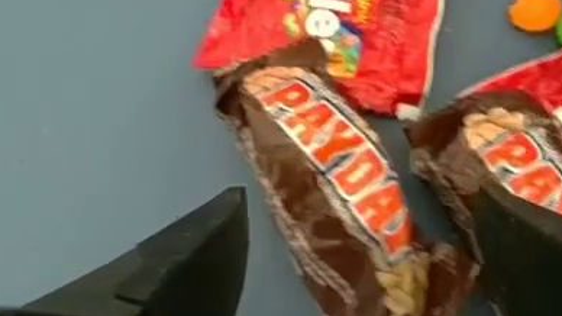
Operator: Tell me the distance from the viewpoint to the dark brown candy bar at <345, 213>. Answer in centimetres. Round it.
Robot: 11 cm
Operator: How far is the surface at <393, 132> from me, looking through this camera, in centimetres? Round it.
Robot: 14 cm
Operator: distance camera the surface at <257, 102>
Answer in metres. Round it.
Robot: 0.12 m
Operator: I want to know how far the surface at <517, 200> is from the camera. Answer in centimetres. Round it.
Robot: 9 cm
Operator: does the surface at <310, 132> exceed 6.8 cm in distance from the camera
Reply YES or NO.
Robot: YES
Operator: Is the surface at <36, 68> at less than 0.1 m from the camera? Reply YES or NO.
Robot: NO
